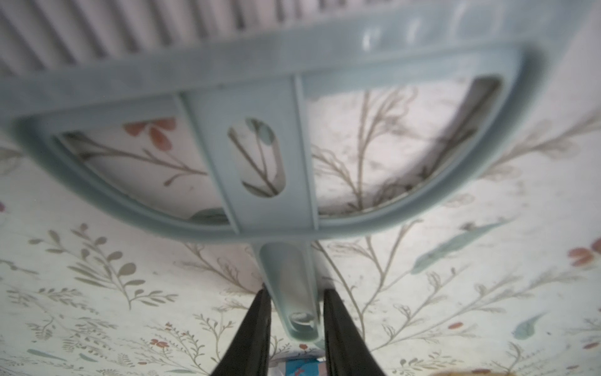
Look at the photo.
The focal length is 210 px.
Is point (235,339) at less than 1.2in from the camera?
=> no
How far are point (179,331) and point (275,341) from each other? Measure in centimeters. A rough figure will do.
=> 6cm
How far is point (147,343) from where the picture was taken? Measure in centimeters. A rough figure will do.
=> 15cm
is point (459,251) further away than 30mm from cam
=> yes
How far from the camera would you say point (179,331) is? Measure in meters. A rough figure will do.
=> 0.13m
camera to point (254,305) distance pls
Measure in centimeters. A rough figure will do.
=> 8cm
